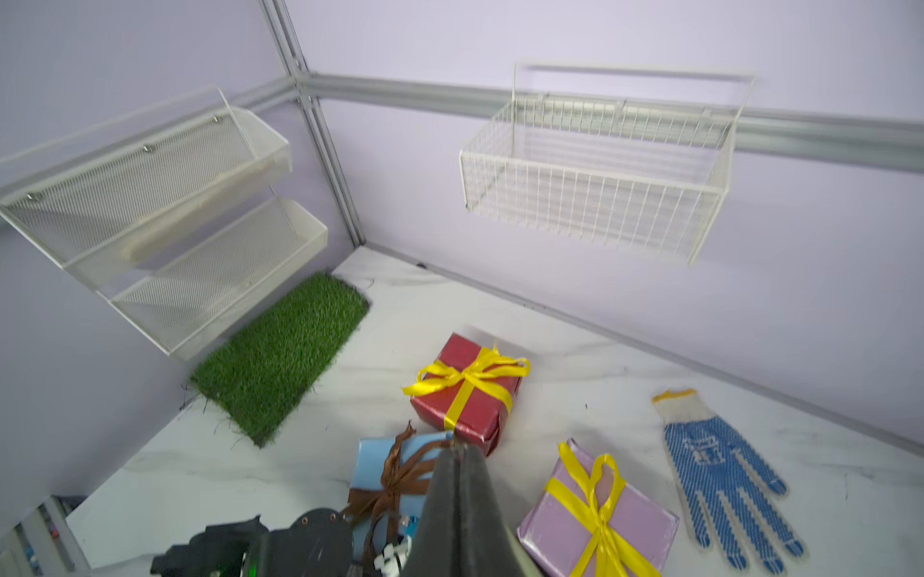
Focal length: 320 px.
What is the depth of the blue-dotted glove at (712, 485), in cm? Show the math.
True size ≈ 13.8 cm
Opposite edges: (680, 495), (770, 468)
Apparent size = sqrt((770 - 680)^2 + (495 - 468)^2) = 94 px
Depth = focal length * true size / apparent size = 320 * 13.8 / 94 = 47.0 cm
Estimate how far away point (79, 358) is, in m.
0.526
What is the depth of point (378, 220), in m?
0.865
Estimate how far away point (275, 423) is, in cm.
58.2
